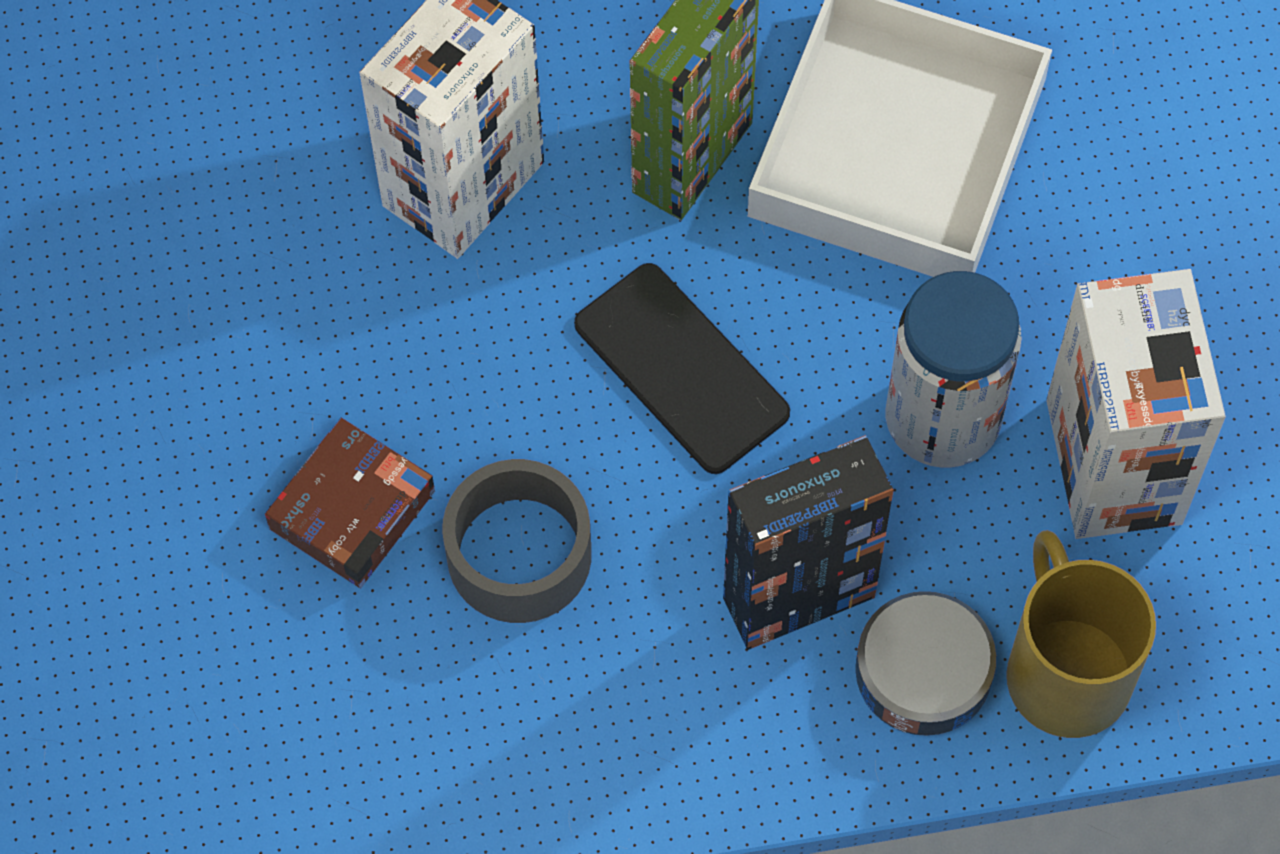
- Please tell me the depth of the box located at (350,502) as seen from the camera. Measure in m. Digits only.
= 2.01
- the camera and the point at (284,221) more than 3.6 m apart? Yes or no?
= no
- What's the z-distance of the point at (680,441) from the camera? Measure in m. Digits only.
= 2.04
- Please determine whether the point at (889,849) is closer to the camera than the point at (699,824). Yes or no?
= no
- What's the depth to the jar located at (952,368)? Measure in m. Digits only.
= 1.91
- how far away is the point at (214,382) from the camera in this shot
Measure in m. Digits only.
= 2.07
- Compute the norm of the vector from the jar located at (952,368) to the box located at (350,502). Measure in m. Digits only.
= 0.39
